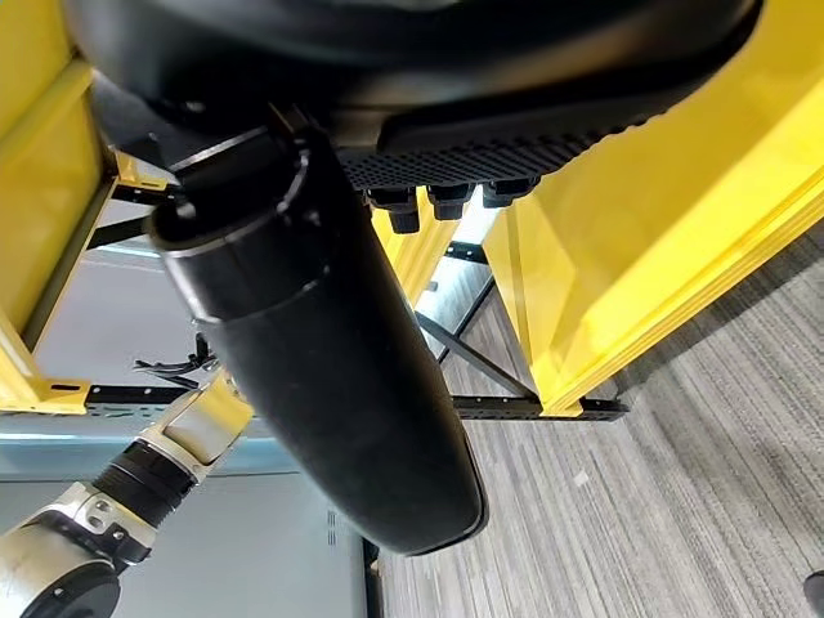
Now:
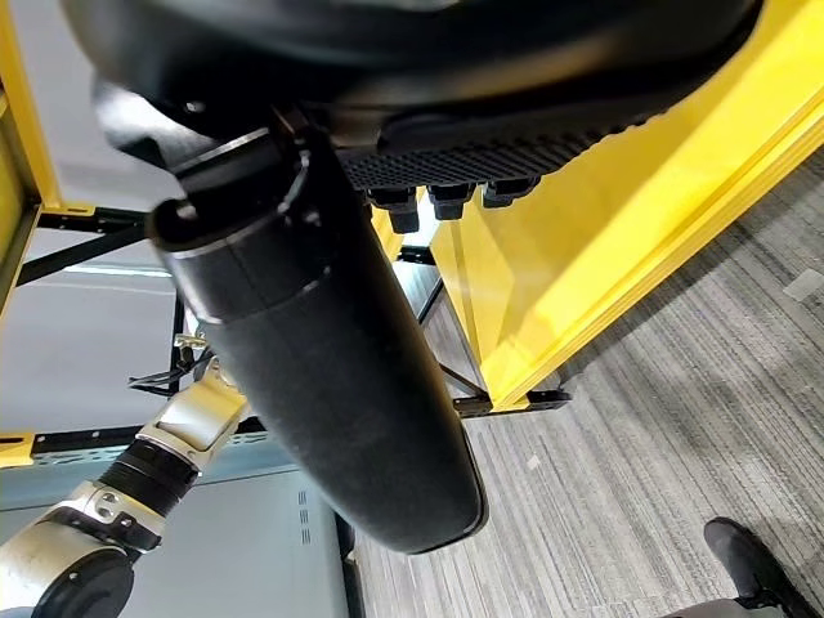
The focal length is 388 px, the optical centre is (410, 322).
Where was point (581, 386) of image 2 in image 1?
[641, 398]
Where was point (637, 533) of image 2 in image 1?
[700, 564]
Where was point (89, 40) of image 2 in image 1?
on the gripper
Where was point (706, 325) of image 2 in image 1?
[794, 331]
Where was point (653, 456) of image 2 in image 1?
[724, 477]
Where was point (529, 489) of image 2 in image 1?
[574, 508]
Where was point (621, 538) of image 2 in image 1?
[680, 568]
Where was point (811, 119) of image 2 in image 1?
out of view
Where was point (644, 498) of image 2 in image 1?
[711, 525]
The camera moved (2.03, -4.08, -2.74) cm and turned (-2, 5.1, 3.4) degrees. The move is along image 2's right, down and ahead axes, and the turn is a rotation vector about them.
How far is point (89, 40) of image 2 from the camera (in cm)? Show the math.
Same point in image 1: it moves with the camera, so can't triangulate
Depth ≈ 4.3 cm
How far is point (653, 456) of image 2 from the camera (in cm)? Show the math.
Same point in image 1: (724, 477)
Lens distortion: small
Corrected for the turn = (724, 477) rotated by (2, -5.1, -3.4) degrees = (675, 436)
Shift in x = 675 - 653 = 22 px
Pixels from centre = 675 - 410 = 265 px
Depth = (focal length × move right - pixels from centre × move ahead) / shift = (388 × 2.03 - 265 × (-2.74)) / 22 = (787.64 - (-726.1)) / 22 = 1513.74 / 22 = 68.8 cm
